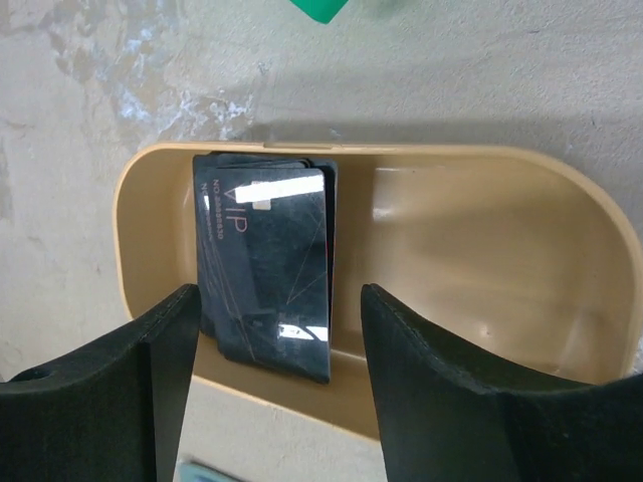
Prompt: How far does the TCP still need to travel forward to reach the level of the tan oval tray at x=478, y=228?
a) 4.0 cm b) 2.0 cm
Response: b

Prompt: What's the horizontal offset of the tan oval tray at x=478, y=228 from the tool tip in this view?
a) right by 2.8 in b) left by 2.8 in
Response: a

